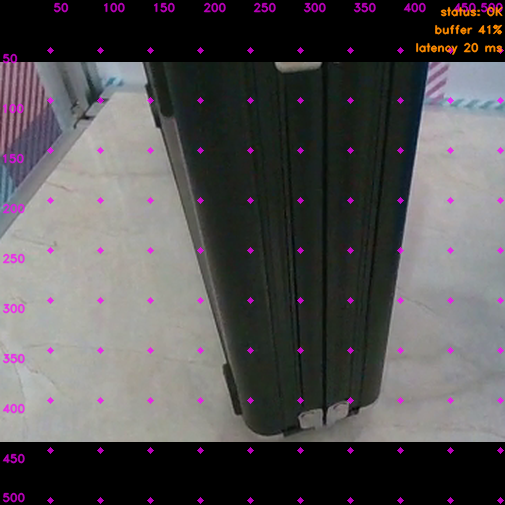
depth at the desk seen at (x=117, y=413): 278 millimeters
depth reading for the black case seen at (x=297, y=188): 142 millimeters
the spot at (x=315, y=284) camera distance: 172 millimeters
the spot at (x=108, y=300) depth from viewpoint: 333 millimeters
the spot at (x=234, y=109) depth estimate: 124 millimeters
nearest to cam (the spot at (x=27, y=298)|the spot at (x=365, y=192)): The spot at (x=365, y=192)
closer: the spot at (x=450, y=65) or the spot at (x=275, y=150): The spot at (x=275, y=150)
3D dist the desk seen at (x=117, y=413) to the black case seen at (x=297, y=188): 186 millimeters
